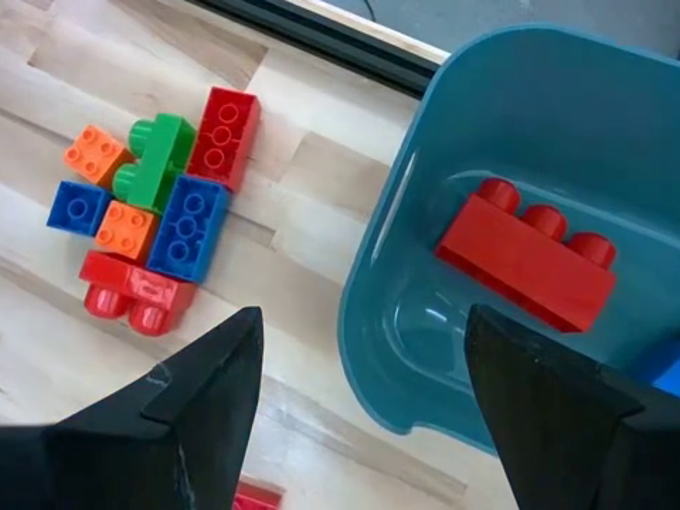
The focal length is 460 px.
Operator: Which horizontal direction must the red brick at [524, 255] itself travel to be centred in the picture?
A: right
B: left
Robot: B: left
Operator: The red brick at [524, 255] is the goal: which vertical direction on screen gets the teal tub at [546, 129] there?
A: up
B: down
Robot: B: down
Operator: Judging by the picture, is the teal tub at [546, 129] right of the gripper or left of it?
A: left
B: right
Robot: B: right
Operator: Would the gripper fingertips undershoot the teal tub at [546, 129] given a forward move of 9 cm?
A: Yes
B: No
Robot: A: Yes
